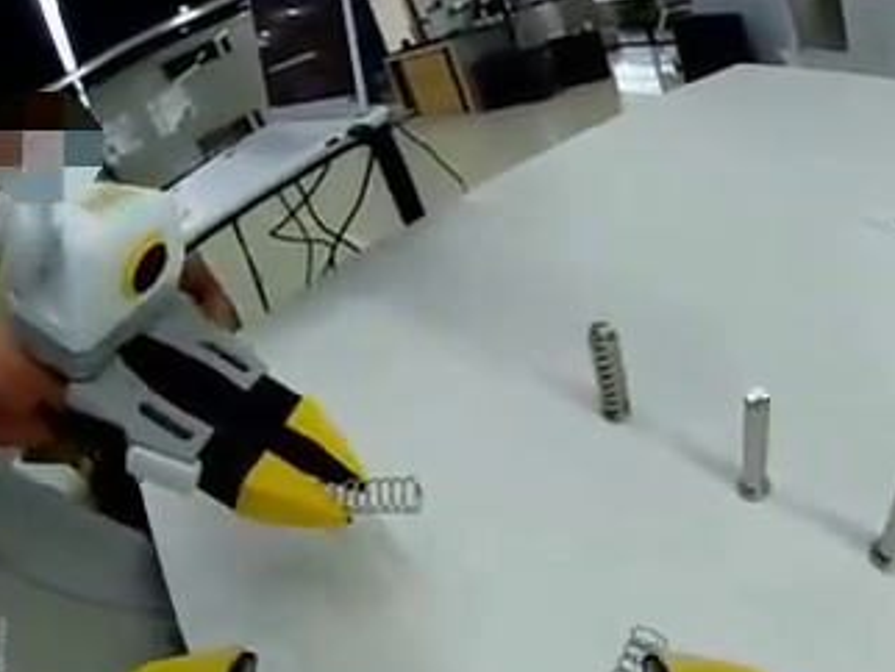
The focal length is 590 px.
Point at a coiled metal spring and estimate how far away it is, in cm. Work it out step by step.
Pixel: (373, 492)
Edge pixels: (338, 498), (421, 493)
Size in pixels = √((421 − 338)² + (498 − 493)²) = 83 px
Actual size ≈ 3.6 cm
Depth = focal length × actual size / size in pixels = 590 × 3.6 / 83 = 25.6 cm
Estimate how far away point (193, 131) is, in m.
5.009
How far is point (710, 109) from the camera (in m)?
0.707
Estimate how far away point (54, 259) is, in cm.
18.0
